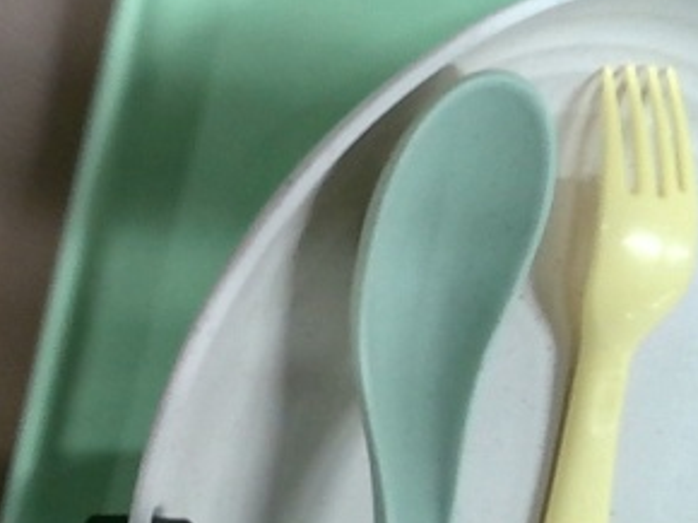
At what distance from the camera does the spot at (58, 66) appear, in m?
about 0.163 m
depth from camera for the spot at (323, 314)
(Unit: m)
about 0.176 m
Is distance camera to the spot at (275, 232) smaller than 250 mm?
yes
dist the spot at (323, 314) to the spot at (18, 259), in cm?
about 5.8 cm
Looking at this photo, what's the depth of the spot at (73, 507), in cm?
about 18.1 cm
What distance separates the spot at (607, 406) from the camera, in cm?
about 21.5 cm
